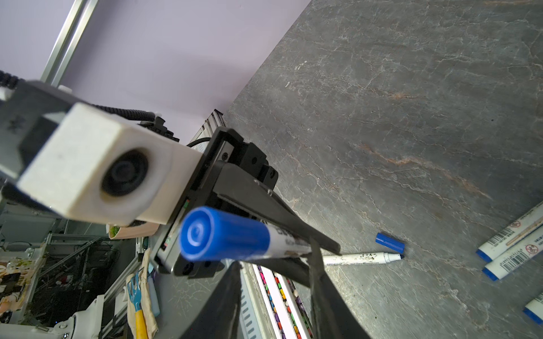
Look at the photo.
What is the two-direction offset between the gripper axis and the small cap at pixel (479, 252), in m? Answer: right by 0.233, down by 0.094
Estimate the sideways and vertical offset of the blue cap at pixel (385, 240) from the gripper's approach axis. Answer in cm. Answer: right by 15.9, down by 12.6
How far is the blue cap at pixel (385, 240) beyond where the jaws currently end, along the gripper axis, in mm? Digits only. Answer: 131
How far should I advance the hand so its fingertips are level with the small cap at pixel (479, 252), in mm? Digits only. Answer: 85
